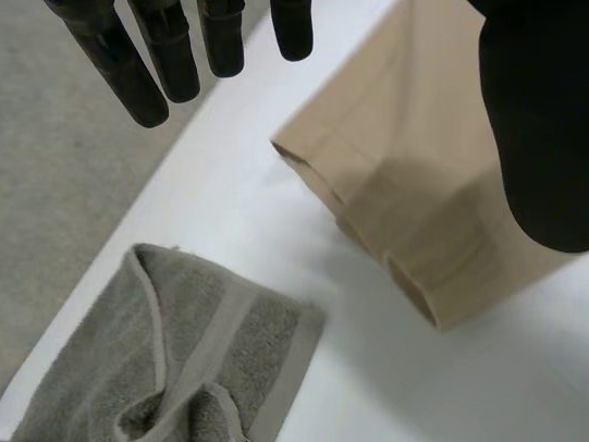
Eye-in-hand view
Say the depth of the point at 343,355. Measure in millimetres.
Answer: 224 millimeters
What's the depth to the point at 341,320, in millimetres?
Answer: 237 millimeters
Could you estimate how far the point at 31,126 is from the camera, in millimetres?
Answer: 513 millimeters
